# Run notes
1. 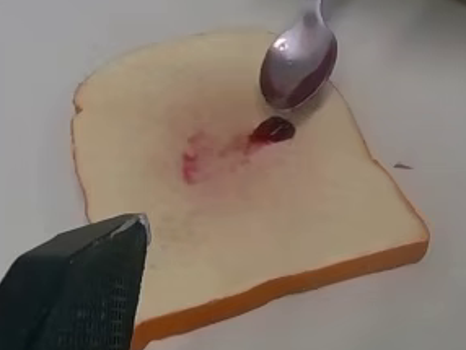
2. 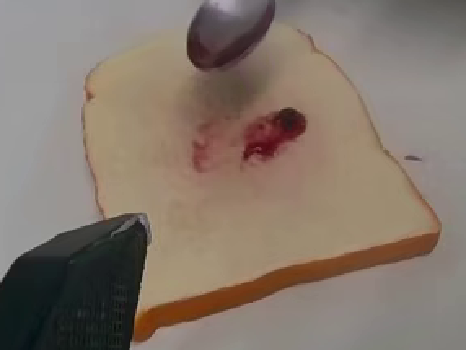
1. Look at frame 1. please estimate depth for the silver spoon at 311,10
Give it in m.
0.276
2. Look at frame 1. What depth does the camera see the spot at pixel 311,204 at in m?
0.243
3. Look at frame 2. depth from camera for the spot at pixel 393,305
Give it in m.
0.215
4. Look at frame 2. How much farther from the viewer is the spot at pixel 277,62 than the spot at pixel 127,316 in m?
0.198
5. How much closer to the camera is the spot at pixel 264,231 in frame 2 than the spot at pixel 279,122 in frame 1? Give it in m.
0.037
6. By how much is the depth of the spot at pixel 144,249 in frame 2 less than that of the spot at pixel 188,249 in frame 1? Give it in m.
0.127
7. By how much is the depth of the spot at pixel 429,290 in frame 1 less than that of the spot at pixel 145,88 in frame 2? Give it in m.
0.071
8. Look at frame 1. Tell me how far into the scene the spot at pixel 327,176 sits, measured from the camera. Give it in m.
0.252
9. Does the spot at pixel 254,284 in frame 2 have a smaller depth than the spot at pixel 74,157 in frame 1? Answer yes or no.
yes
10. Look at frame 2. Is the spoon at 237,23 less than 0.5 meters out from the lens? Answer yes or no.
yes
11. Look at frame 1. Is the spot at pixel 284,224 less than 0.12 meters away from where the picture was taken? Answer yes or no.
no
